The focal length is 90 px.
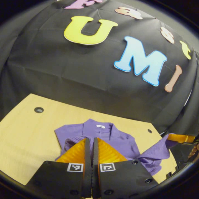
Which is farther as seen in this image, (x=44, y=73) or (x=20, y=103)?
(x=44, y=73)

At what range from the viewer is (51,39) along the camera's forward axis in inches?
17.59

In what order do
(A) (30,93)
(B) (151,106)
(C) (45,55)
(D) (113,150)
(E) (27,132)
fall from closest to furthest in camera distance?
1. (D) (113,150)
2. (E) (27,132)
3. (C) (45,55)
4. (A) (30,93)
5. (B) (151,106)

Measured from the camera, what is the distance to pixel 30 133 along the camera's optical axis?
286mm

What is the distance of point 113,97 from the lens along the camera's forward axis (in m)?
0.66

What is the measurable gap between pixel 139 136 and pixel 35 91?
927mm

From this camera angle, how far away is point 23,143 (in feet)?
0.73

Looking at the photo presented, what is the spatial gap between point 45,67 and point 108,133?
0.68 m

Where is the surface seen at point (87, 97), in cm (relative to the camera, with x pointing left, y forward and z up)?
(9.1, 64.9, 1.5)

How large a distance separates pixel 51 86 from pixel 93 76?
33.2 centimetres

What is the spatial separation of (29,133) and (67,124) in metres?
0.22

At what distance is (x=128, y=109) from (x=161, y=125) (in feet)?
1.97

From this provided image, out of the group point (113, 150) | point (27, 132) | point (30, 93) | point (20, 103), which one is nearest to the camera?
point (113, 150)

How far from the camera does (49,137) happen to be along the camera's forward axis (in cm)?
32.1

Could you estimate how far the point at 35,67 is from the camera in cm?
52.2

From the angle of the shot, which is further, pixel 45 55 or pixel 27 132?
pixel 45 55

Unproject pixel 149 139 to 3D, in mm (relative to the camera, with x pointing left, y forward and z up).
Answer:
(-408, 561, -358)

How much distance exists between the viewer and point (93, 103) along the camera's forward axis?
67.2 centimetres

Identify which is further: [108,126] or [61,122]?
[108,126]

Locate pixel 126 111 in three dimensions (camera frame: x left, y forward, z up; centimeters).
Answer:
(-23.5, 73.5, -11.6)

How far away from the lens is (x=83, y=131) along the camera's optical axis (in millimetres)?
442

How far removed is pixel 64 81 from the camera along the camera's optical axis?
22.98 inches

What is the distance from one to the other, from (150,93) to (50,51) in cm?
88.2
